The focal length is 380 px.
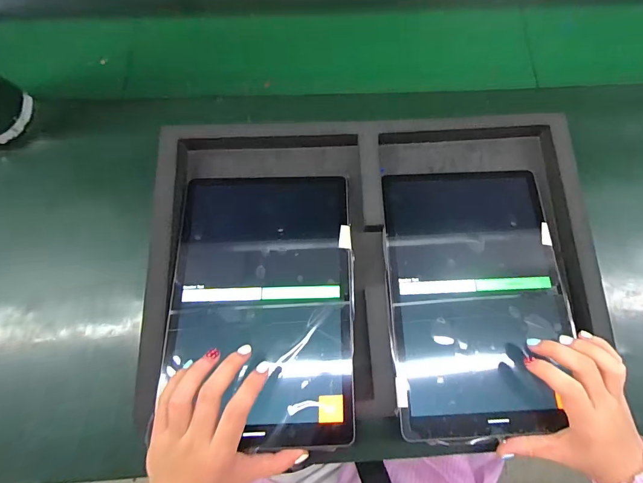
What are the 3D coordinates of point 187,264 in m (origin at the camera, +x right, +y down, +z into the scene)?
(-0.127, 0.022, 0.374)

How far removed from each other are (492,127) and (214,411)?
387 millimetres

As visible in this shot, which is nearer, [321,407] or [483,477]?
[321,407]

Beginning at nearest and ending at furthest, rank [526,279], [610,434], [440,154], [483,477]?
[610,434]
[526,279]
[440,154]
[483,477]

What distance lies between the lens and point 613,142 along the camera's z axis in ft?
1.495

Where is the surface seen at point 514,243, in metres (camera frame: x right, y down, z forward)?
(0.194, 0.002, 0.363)

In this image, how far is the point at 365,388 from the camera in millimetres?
328

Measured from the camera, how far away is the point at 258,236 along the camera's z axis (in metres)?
0.384

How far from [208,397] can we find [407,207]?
9.76 inches

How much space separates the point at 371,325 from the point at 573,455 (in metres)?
0.190

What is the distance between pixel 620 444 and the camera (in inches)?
10.79

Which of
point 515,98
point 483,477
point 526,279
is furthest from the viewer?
point 515,98

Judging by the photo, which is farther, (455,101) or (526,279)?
(455,101)

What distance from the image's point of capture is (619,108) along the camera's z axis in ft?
1.515

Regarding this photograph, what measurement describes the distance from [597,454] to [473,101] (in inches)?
18.87

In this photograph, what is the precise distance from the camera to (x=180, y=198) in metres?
0.394

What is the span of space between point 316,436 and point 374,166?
0.256m

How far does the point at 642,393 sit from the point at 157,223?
0.509 m

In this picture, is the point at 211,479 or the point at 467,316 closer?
the point at 211,479

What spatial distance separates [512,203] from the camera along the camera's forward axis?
37.7cm

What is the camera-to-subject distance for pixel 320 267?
0.368 metres

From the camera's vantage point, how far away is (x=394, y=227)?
37.6cm

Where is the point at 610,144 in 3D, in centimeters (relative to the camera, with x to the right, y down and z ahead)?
(37.4, -12.5, 45.6)
